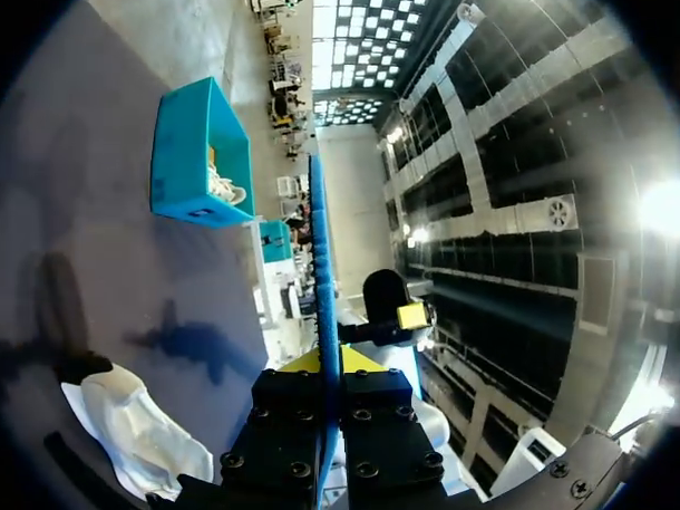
1. From where this photo was taken, how far away is the spot at (359,111) in m?
Around 8.0 m.
2. Farther one, the spot at (184,371) or the spot at (525,320)?
The spot at (525,320).
3. Along the viewing direction, how far away is the spot at (366,183) in m?
Around 8.4 m.
4. Depth reading at the spot at (413,140) in m?
Around 7.2 m.
5. Which is more close to camera, the spot at (465,93) or the spot at (161,275)?
The spot at (161,275).
6. Checking: how far is the spot at (413,140) from the spot at (359,111) in m?
Around 2.5 m.
7. Kindly provide the distance between the spot at (161,275) and the spot at (525,320). Use m.
Around 6.0 m.
